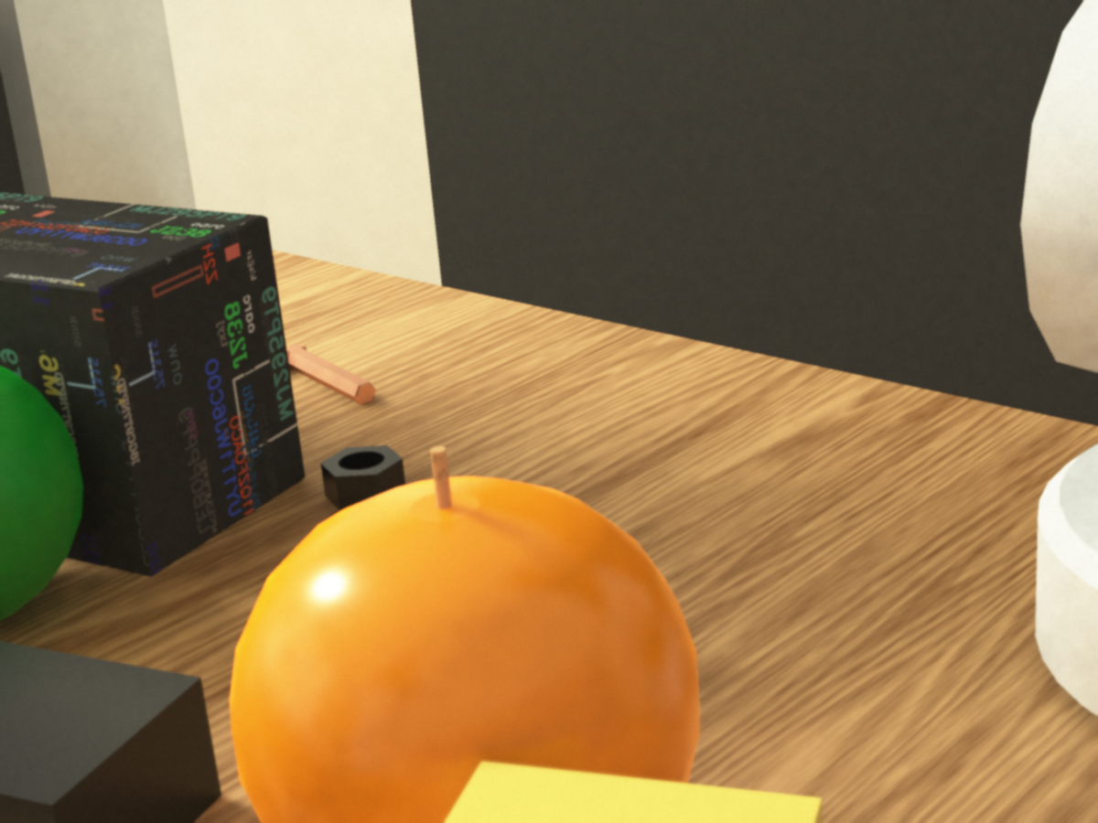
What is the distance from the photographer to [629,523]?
1.483 feet

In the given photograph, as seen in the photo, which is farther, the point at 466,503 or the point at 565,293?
the point at 565,293

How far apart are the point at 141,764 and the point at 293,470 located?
168 millimetres

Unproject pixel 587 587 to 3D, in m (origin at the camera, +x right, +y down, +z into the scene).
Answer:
(0.006, 0.028, 0.282)

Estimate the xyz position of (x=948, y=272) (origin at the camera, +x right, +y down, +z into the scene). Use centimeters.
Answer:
(16.4, -5.7, 73.6)

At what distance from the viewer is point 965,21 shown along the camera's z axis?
0.693m

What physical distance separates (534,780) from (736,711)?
11.4cm

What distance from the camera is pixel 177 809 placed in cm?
34.0

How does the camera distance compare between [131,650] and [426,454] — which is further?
[426,454]

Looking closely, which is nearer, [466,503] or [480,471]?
[466,503]

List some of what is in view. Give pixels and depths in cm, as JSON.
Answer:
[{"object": "hex key", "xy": [329, 375], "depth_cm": 55.5}]

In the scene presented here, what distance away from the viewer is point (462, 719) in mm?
268

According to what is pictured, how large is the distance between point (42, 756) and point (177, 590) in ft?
0.389

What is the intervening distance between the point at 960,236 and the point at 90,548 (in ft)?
1.339

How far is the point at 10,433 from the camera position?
401 millimetres

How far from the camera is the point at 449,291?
641 mm

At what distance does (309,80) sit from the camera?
2715mm

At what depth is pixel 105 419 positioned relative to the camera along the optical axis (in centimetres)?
43.2
